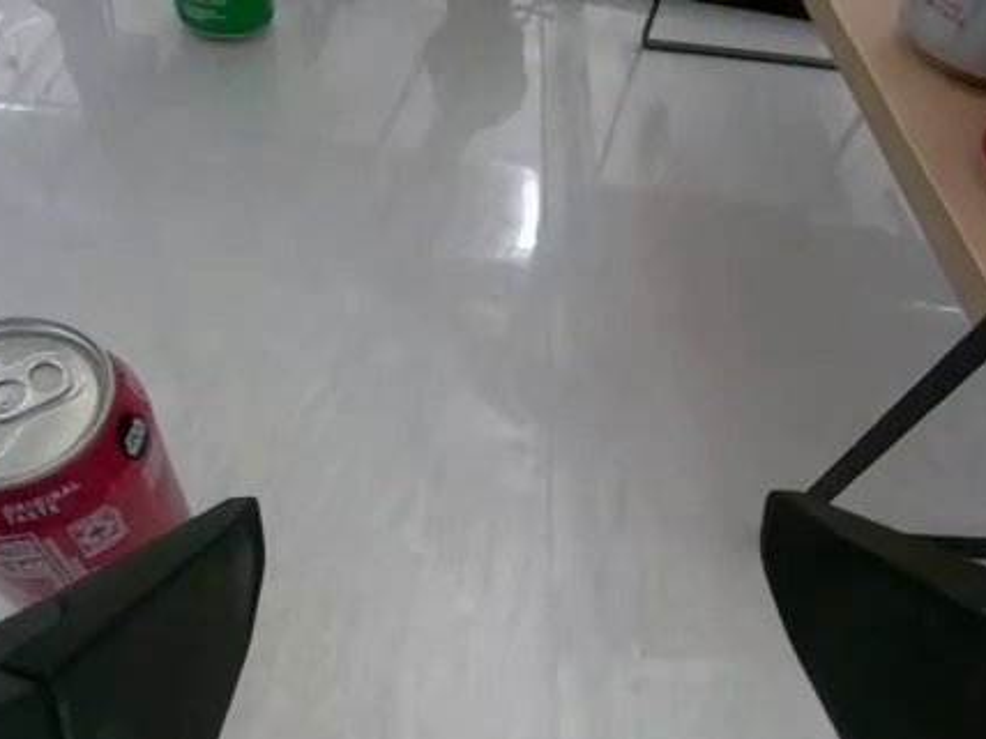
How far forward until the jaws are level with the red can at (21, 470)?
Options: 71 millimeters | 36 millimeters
71 millimeters
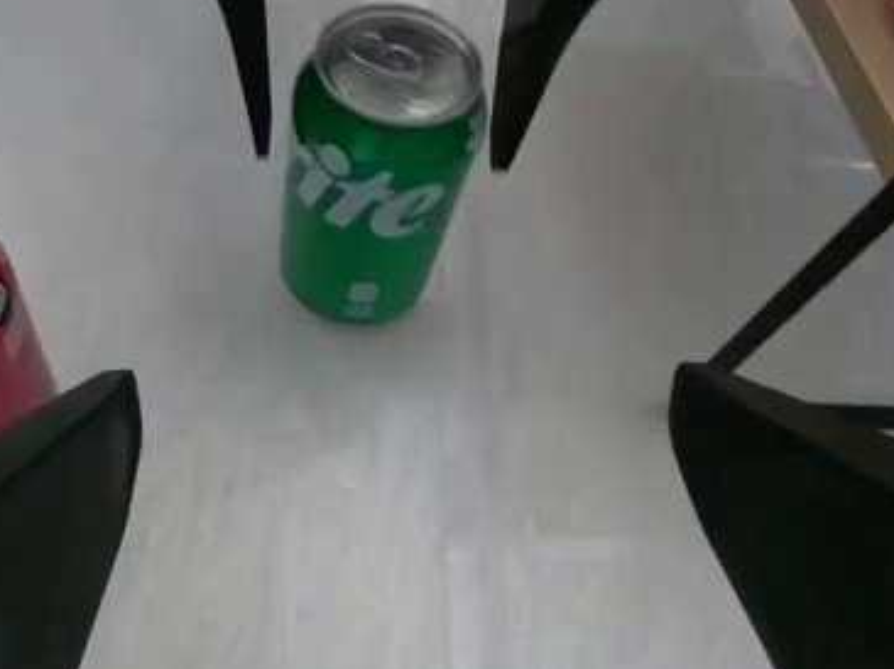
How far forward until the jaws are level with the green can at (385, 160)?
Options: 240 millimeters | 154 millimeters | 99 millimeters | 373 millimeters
154 millimeters
